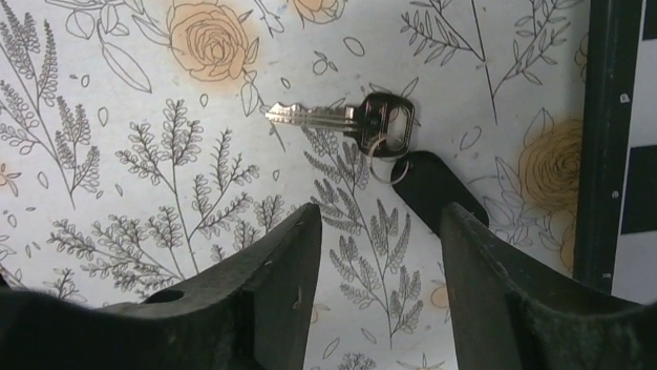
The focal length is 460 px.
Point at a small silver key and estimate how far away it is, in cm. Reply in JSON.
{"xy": [360, 122], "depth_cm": 16.6}
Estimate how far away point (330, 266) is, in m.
0.191
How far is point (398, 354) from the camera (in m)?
0.211
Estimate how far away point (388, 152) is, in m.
0.171
